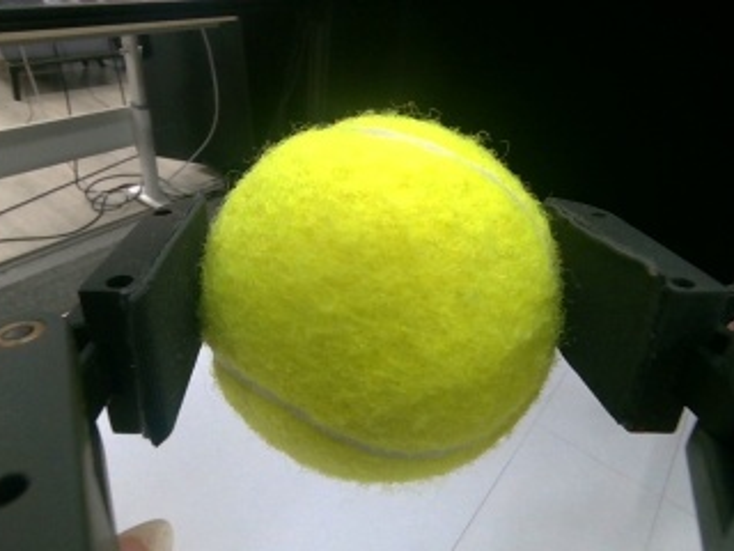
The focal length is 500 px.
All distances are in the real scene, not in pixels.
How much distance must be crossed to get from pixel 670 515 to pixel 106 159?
8.386ft

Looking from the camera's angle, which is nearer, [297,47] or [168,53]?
[297,47]

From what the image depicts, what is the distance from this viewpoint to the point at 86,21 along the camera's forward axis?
929 mm

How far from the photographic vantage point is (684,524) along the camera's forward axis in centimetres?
33.7

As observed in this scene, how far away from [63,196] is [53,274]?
60.0 cm

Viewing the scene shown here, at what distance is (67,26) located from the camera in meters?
0.90

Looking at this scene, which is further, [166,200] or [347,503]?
[166,200]

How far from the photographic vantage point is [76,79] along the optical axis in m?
3.33

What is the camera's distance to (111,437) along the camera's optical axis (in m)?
0.34

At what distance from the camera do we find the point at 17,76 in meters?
3.12

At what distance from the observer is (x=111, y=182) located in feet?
7.00

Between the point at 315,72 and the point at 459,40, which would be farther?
the point at 315,72

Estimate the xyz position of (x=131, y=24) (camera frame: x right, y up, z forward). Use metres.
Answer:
(-0.496, 0.530, 1.018)

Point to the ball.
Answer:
(381, 295)

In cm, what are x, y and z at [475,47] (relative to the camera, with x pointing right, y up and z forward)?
(25.6, 54.0, 118.7)

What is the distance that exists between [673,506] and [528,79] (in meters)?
1.00

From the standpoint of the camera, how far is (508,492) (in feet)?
1.12

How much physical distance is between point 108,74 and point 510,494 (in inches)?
159.84
